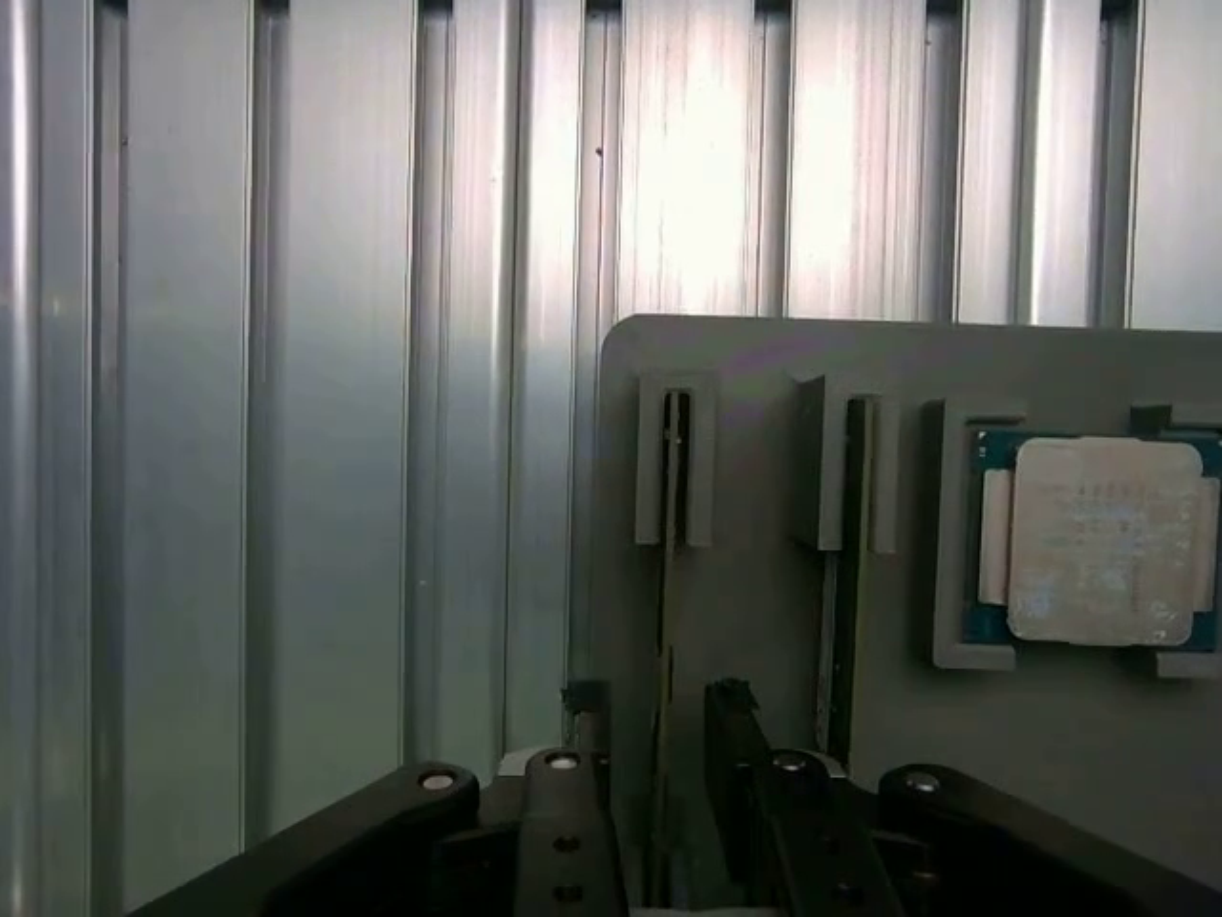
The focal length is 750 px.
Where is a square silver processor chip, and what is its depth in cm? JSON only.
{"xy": [1110, 511], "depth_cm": 15.3}
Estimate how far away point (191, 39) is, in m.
0.179
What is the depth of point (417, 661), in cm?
17.9
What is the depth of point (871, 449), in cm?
14.6
